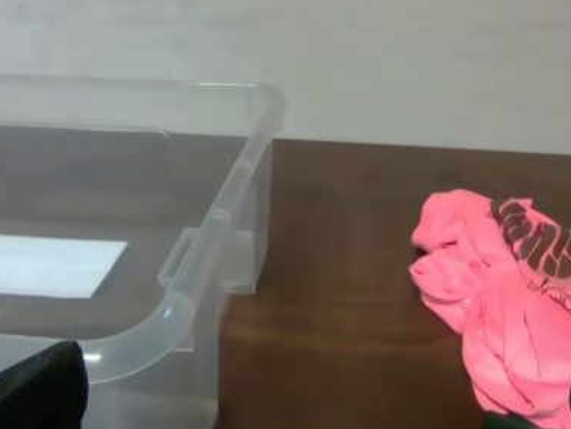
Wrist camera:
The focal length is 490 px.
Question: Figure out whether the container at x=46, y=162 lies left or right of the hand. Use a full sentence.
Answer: The container at x=46, y=162 is positioned to the gripper's left.

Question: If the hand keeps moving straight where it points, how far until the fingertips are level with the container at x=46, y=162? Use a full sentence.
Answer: Along the gripper's pointing direction, the container at x=46, y=162 lies ahead of the fingertips by 31.3 centimetres.

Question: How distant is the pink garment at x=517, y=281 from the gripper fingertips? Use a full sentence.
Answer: The straight-line distance between the gripper tips and the pink garment at x=517, y=281 is 26.1 centimetres.

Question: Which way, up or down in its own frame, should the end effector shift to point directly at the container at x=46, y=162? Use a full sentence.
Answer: In the gripper's frame, the vertical direction toward the container at x=46, y=162 is down.

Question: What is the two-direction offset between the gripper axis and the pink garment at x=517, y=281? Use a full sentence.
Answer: The in-plane displacement from the gripper axis to the pink garment at x=517, y=281 amounts to 12.3 centimetres to the right and 10.8 centimetres down.

